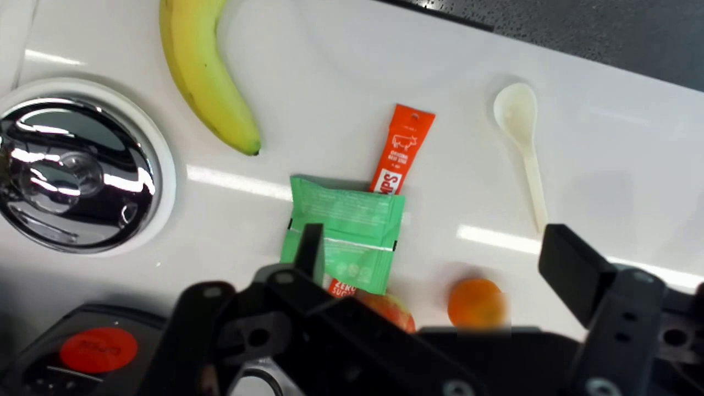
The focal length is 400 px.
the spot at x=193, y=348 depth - 87 mm
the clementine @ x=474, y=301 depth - 362 mm
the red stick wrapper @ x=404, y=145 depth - 342 mm
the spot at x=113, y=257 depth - 368 mm
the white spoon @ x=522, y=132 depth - 347 mm
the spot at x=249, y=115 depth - 321 mm
